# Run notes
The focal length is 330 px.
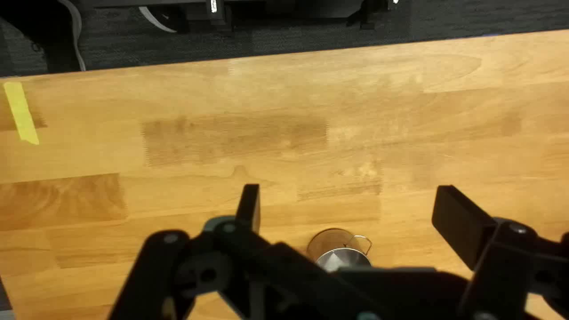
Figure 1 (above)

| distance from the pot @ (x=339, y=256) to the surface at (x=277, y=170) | 164 millimetres. |
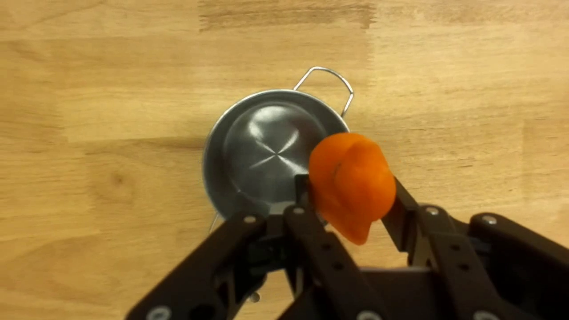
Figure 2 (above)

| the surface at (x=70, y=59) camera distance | 245 millimetres. |
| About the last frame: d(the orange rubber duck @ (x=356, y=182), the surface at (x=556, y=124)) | 251 millimetres. |
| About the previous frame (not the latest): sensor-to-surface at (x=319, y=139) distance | 487 millimetres. |
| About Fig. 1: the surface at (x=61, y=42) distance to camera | 1145 millimetres. |
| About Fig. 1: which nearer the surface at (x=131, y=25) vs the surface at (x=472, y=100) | The surface at (x=472, y=100). |
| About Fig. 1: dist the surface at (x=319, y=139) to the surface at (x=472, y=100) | 232 millimetres. |
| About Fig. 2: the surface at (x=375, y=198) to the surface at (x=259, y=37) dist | 171 millimetres. |
